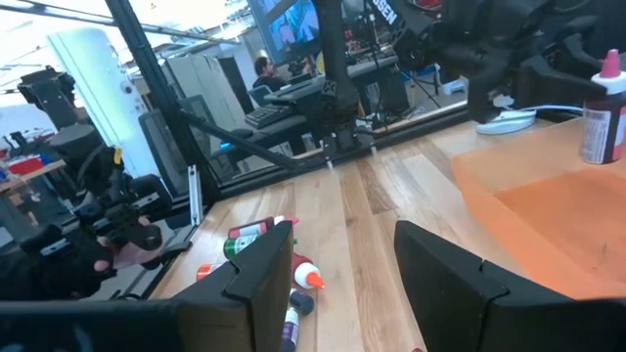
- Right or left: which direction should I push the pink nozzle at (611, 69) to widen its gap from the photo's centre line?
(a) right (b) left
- (a) right
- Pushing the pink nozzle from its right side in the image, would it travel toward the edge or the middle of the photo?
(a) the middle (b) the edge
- (a) the middle
